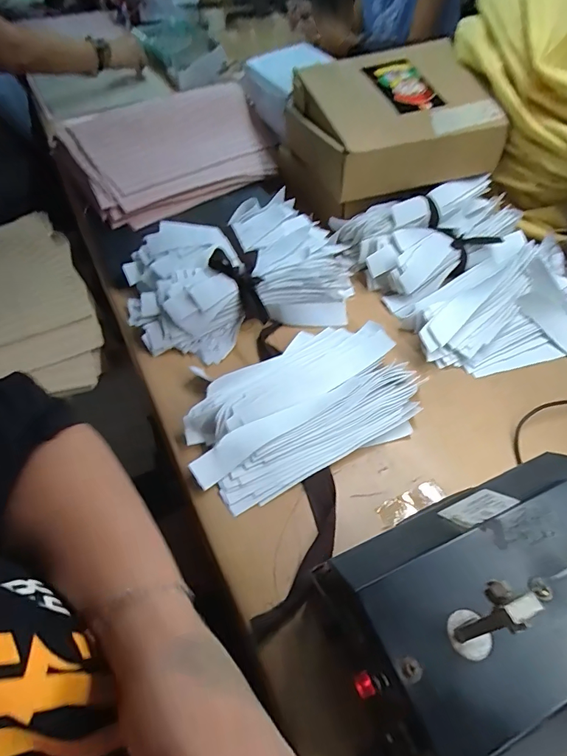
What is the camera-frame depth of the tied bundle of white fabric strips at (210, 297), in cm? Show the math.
Edge pixels: (127, 311), (343, 250)
Real span across the view ≈ 30.8 cm
Apparent span = √((343 − 127)² + (311 − 250)²) = 224 px
Focal length ≈ 410 px
Distance = focal length × real span / apparent span = 410 × 30.8 / 224 = 56.4 cm
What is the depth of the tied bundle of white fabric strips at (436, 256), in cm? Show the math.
Edge pixels: (365, 275), (488, 176)
Real span across the view ≈ 23.6 cm
Apparent span = √((488 − 365)² + (275 − 176)²) = 158 px
Distance = focal length × real span / apparent span = 410 × 23.6 / 158 = 61.2 cm
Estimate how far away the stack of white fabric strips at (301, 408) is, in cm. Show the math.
Edge pixels: (193, 478), (415, 373)
Real span across the view ≈ 27.3 cm
Apparent span = √((415 − 193)² + (478 − 373)²) = 246 px
Distance = focal length × real span / apparent span = 410 × 27.3 / 246 = 45.5 cm
